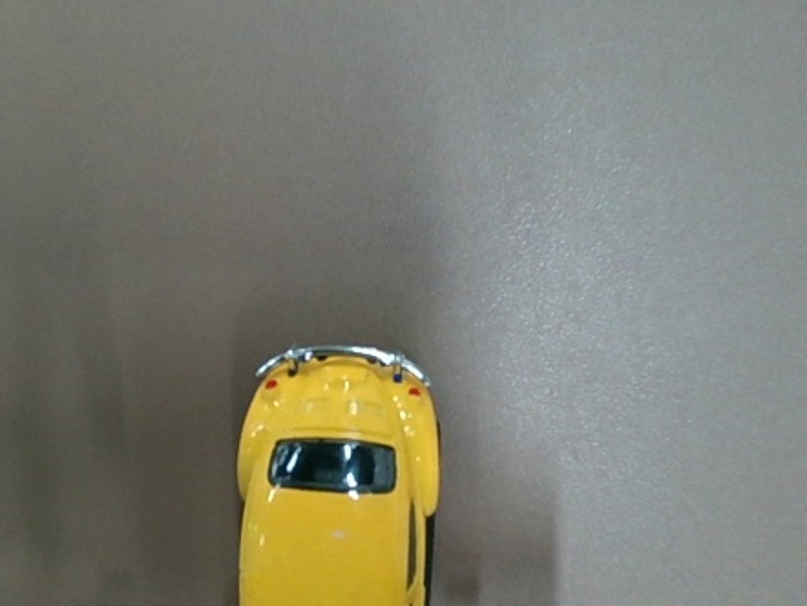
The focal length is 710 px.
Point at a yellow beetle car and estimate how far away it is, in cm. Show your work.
Position in the image: (340, 433)
Endpoints: (239, 564), (429, 570)
Apparent size = sqrt((429 - 239)^2 + (570 - 564)^2) = 190 px
Real size: about 4.0 cm
Distance from the camera = focal length * real size / apparent size = 710 * 4.0 / 190 = 14.9 cm
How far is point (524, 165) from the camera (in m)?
0.167
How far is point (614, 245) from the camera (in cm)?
16.7
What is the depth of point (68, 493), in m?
0.182
